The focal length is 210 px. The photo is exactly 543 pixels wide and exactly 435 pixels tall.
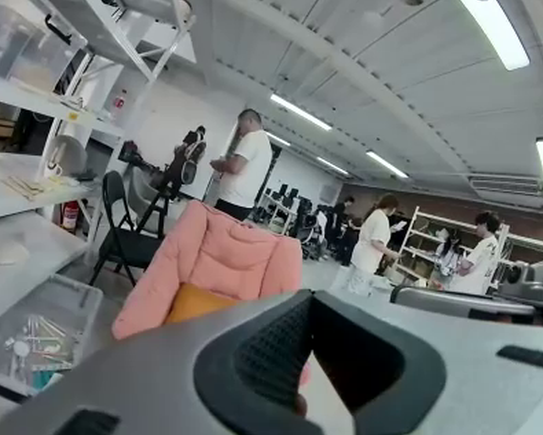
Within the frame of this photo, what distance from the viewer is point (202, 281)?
38.54 inches

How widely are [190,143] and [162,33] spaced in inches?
91.12

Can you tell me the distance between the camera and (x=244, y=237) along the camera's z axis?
3.584ft

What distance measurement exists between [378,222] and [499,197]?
130.74 inches

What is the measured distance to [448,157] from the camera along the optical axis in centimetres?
263.0

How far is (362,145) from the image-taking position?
4364mm

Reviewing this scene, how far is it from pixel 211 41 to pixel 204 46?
0.135m

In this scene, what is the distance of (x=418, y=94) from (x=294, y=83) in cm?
208.0

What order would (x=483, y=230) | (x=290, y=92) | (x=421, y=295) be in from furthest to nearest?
(x=290, y=92)
(x=483, y=230)
(x=421, y=295)

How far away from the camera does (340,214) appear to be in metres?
4.494

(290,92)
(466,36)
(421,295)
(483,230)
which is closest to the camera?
(421,295)

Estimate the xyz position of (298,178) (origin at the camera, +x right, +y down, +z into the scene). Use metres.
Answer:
(0.706, -1.028, 5.369)

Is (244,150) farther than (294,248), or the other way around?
(244,150)

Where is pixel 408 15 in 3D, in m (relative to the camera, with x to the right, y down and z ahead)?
(1.085, -1.698, 1.027)

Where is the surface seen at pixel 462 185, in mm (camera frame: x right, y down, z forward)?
(4096, -613, 3323)

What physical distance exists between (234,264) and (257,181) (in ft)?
2.065

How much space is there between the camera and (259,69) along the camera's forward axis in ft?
10.549

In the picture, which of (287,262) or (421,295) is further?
(287,262)

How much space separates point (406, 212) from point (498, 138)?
3048 mm

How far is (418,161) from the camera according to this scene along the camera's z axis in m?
3.723

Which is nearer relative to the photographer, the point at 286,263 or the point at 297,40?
the point at 286,263

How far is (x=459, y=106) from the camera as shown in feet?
5.445

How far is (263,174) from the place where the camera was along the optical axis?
145.9 centimetres
